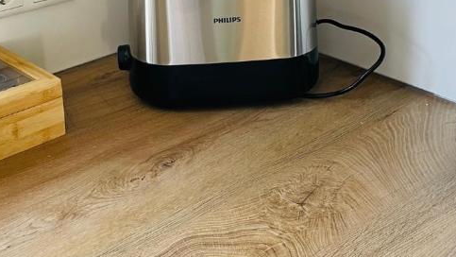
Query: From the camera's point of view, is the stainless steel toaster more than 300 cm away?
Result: no
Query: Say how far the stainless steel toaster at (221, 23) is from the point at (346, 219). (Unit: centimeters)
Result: ~26.0 cm
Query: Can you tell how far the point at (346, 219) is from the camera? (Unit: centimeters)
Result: ~103.3 cm
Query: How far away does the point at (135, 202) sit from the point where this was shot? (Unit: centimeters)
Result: ~106.0 cm
